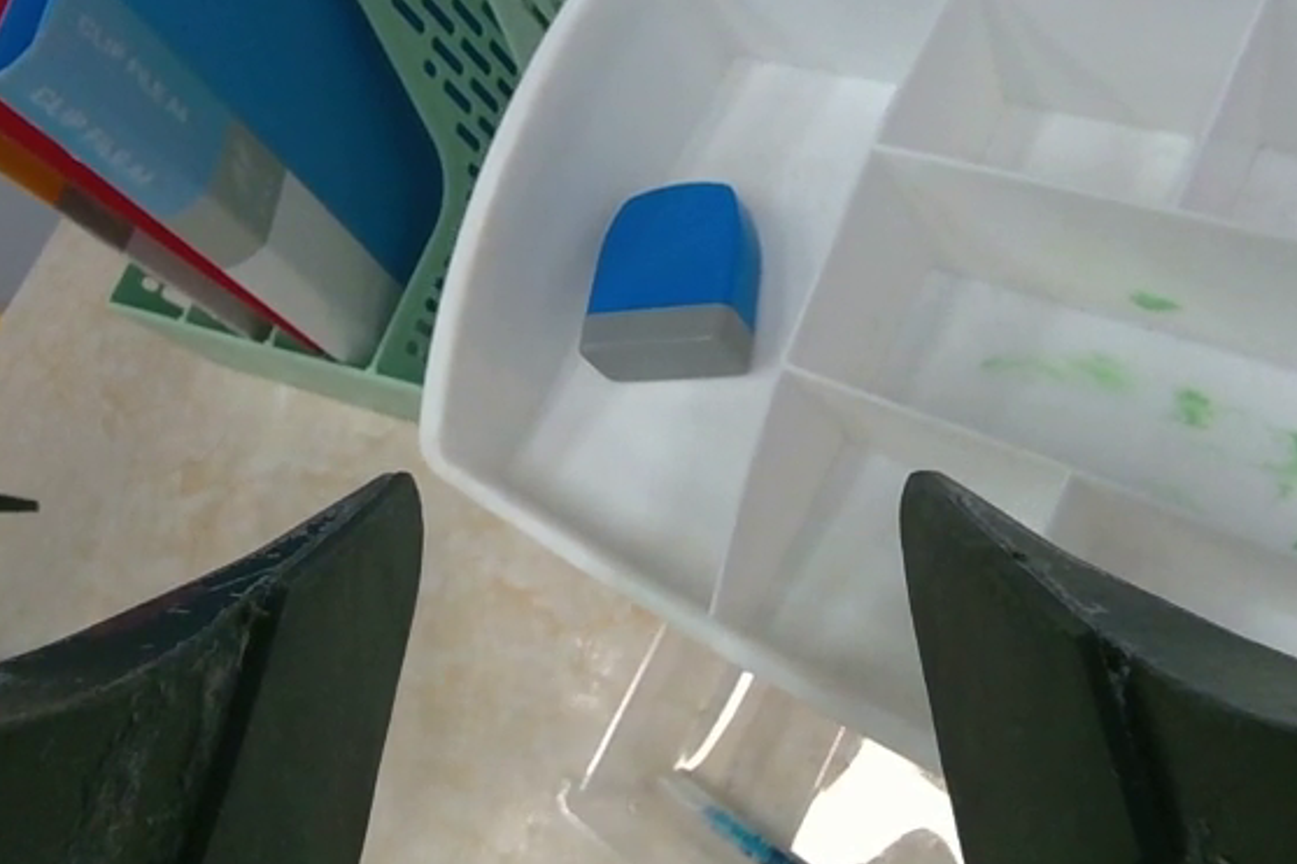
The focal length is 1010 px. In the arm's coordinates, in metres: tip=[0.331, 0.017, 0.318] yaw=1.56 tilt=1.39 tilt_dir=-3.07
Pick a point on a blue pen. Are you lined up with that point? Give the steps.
Blue pen: pixel (778, 862)
Going straight down, the gripper lands at: (842, 640)
Offset right in the picture: about -0.085 m
Offset up in the picture: about -0.039 m
Picture right, in the arm's axes = (cos(yaw), sin(yaw)) = (cos(1.56), sin(1.56)) = (0.011, 1.000)
Picture up, in the arm's axes = (-sin(yaw), cos(yaw)) = (-1.000, 0.011)
Move = offset right * picture right + offset up * picture up = -0.085 * (0.011, 1.000) + (-0.039) * (-1.000, 0.011) = (0.038, -0.085) m
Goal = tip + move = (0.331, 0.017) + (0.038, -0.085) = (0.369, -0.068) m
Distance to move = sqrt(0.038^2 + (-0.085)^2) = 0.093 m
Lined up (within 0.02 m)? 0.093 >= 0.02, so no
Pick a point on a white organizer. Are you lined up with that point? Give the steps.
White organizer: pixel (1205, 185)
Going straight down, the gripper lands at: (842, 640)
Offset right in the picture: about 0.091 m
Offset up in the picture: about 0.072 m
Picture right, in the arm's axes = (cos(yaw), sin(yaw)) = (cos(1.56), sin(1.56)) = (0.011, 1.000)
Picture up, in the arm's axes = (-sin(yaw), cos(yaw)) = (-1.000, 0.011)
Move = offset right * picture right + offset up * picture up = 0.091 * (0.011, 1.000) + 0.072 * (-1.000, 0.011) = (-0.071, 0.092) m
Goal = tip + move = (0.331, 0.017) + (-0.071, 0.092) = (0.260, 0.109) m
Distance to move = sqrt((-0.071)^2 + 0.092^2) = 0.116 m
Lined up (within 0.02 m)? 0.116 >= 0.02, so no
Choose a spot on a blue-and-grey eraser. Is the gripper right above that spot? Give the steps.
Blue-and-grey eraser: pixel (676, 280)
Going straight down, the gripper lands at: (842, 640)
Offset right in the picture: about -0.032 m
Offset up in the picture: about 0.091 m
Picture right, in the arm's axes = (cos(yaw), sin(yaw)) = (cos(1.56), sin(1.56)) = (0.011, 1.000)
Picture up, in the arm's axes = (-sin(yaw), cos(yaw)) = (-1.000, 0.011)
Move = offset right * picture right + offset up * picture up = -0.032 * (0.011, 1.000) + 0.091 * (-1.000, 0.011) = (-0.091, -0.031) m
Goal = tip + move = (0.331, 0.017) + (-0.091, -0.031) = (0.240, -0.014) m
Distance to move = sqrt((-0.091)^2 + (-0.031)^2) = 0.096 m
Lined up (within 0.02 m)? 0.096 >= 0.02, so no
